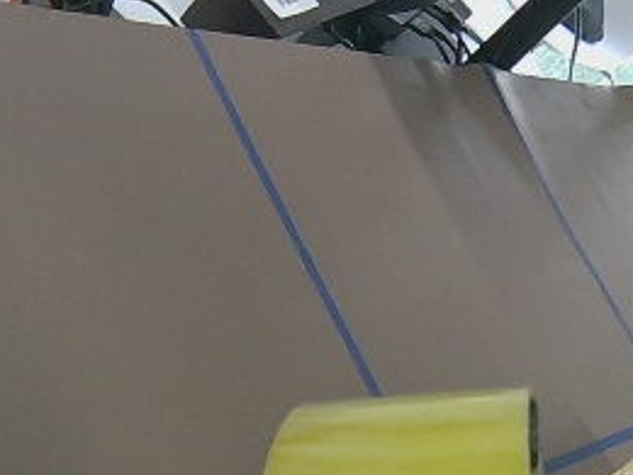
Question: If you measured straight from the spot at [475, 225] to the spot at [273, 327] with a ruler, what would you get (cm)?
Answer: Approximately 31.6 cm.

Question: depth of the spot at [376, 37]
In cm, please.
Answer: Approximately 114.6 cm.

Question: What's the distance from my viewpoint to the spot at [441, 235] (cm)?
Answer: Approximately 94.1 cm.

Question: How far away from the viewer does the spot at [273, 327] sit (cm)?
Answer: Approximately 72.8 cm.

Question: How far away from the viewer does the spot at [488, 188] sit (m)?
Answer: Approximately 1.040 m.

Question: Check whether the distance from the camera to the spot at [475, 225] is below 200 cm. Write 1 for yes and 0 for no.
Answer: 1

